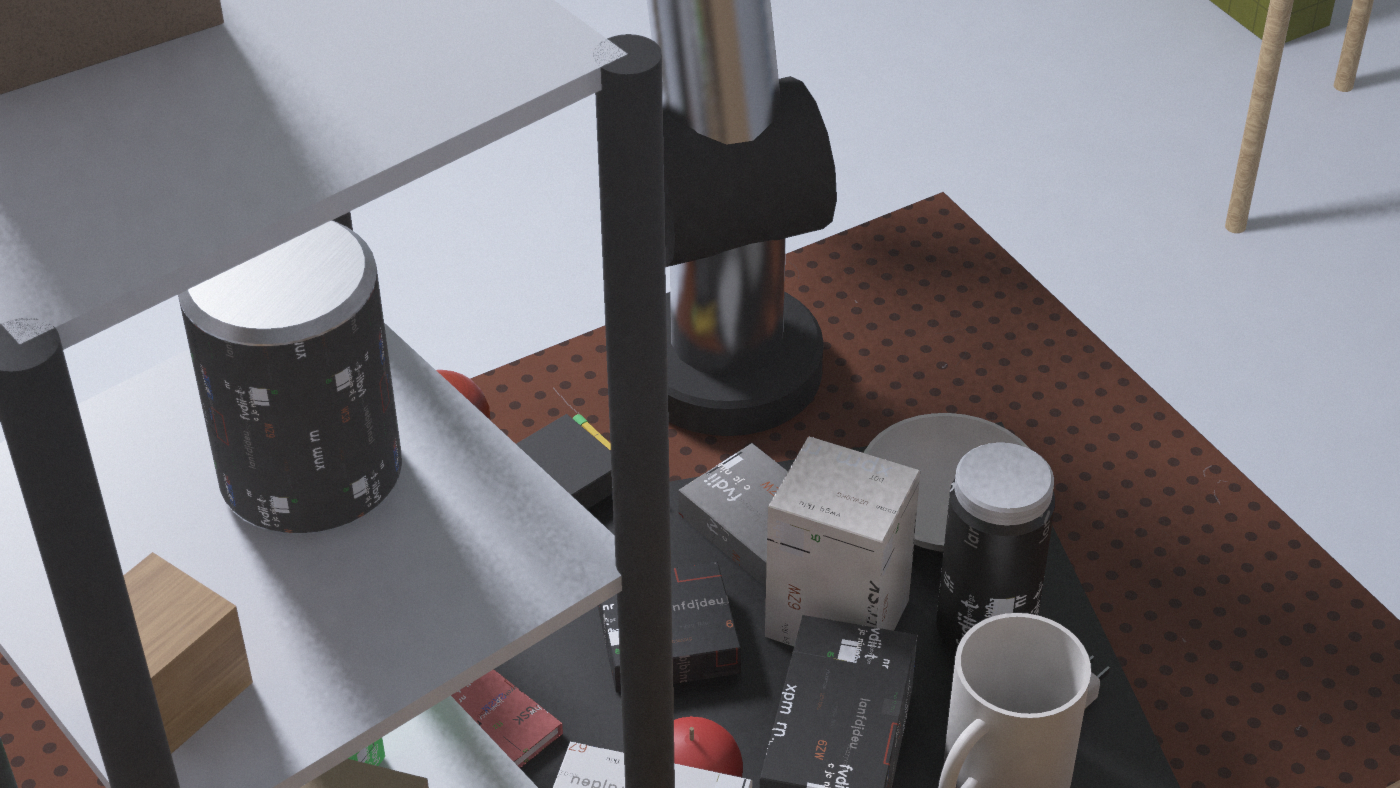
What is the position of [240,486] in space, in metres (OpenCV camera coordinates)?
(-0.179, 0.036, 0.893)

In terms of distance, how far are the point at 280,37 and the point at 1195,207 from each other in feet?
8.320

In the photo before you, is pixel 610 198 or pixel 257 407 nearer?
pixel 610 198

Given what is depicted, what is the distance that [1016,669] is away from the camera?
1422mm

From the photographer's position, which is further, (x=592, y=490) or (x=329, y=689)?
(x=592, y=490)

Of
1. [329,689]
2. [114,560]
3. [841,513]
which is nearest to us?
[114,560]

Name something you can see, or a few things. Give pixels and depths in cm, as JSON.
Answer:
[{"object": "box", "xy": [840, 540], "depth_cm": 141.4}]

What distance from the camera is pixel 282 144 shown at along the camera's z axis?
697mm

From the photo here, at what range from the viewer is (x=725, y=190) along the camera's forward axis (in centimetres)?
150.7

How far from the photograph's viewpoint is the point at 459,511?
3.010 ft

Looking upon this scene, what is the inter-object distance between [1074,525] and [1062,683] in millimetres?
198

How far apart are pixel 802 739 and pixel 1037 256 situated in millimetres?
1776

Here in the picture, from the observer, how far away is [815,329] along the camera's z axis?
167.3 cm

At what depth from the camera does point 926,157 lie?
3.217 m

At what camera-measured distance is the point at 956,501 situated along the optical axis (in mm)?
1417

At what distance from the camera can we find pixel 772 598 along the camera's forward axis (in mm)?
1478

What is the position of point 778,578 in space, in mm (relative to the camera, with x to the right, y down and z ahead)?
(50, 117, 1462)

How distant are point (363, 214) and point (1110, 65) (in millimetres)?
1114
